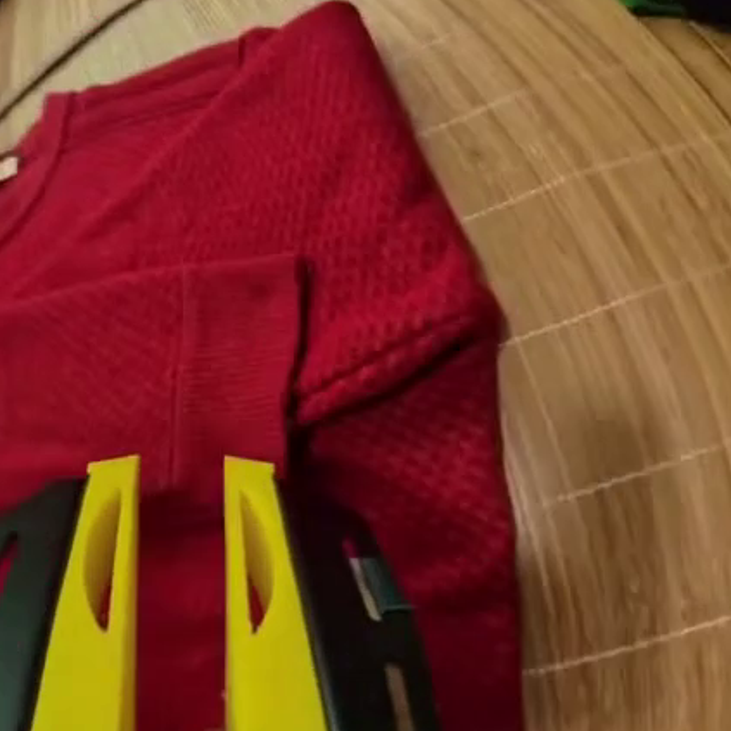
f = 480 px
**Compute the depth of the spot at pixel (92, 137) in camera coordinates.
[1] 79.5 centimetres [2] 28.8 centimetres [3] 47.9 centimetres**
[2]

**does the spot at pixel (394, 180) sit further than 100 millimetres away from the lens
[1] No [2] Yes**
[2]

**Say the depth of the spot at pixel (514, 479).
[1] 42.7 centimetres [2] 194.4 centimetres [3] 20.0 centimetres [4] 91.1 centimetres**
[3]

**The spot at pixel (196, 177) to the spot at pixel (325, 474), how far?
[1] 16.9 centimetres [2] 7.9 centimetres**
[1]

